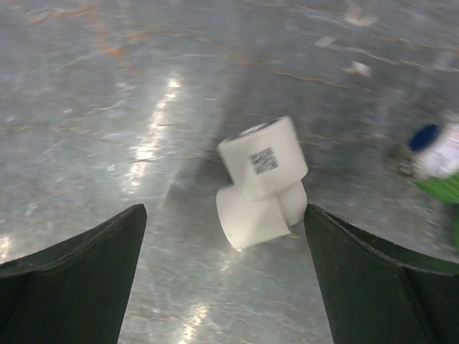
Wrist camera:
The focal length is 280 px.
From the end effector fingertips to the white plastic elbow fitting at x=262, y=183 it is 1.2in.
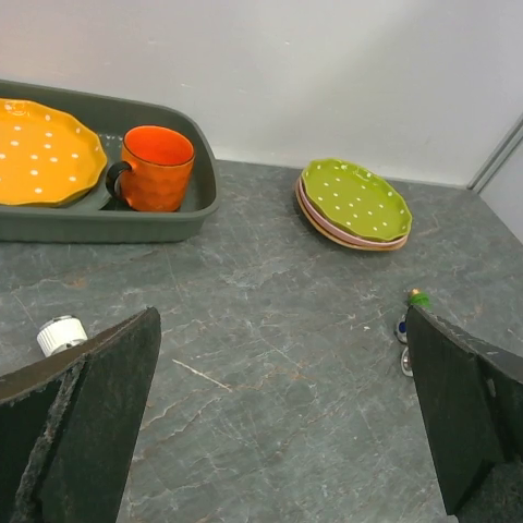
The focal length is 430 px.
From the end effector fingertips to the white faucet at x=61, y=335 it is 11.9in.
